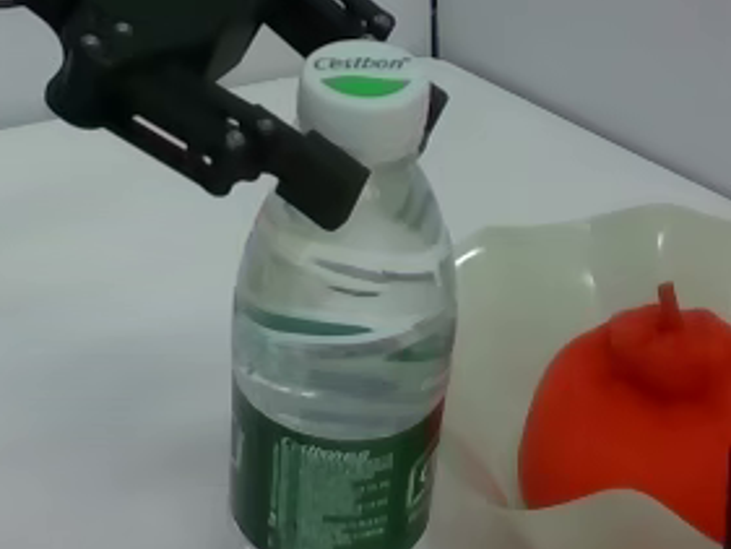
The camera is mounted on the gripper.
[request] What is the range offset of point [482, 97] behind point [321, 401]? Give it in millimetres.
[reply] 491 millimetres.
[request] From this vantage point, how far off is the bottle located at [347, 401]? Give it in millimetres.
[reply] 431 millimetres.
[request] I need the actual distance from the bottle located at [347, 401] to point [375, 323], not the on-screen one. Give it in millimetres.
[reply] 23 millimetres.
[request] i need the depth for point [14, 537]
Give it in millimetres.
[reply] 523 millimetres.
[request] i need the depth for point [391, 399]
Give it in millimetres.
[reply] 436 millimetres.
[request] From the camera, how far is point [373, 193]? Give it in millimetres.
[reply] 417 millimetres.
[request] How far into the scene is point [375, 323], counting from the camera? Give it in millimetres.
[reply] 430 millimetres.
